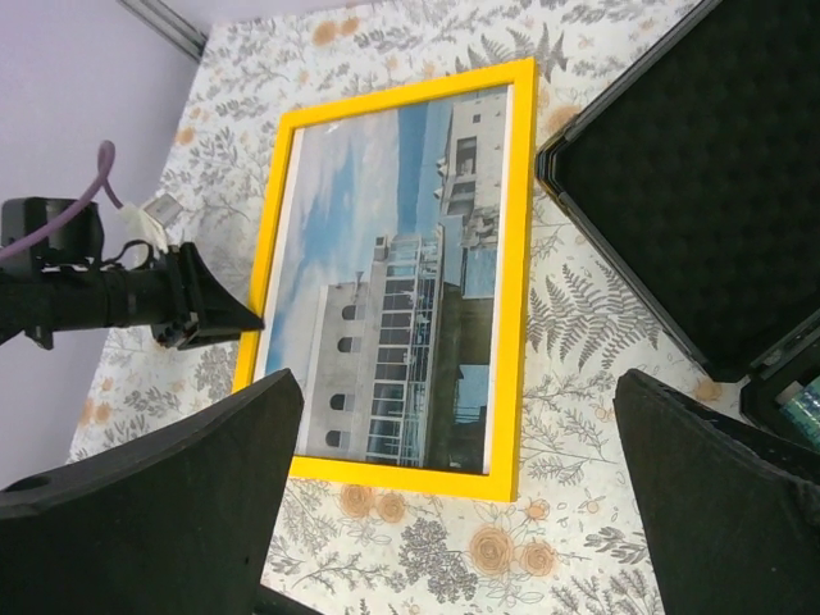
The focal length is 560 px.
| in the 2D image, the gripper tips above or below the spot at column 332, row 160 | below |
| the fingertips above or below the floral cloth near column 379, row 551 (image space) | above |
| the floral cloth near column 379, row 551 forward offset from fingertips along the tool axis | 3.2 inches |
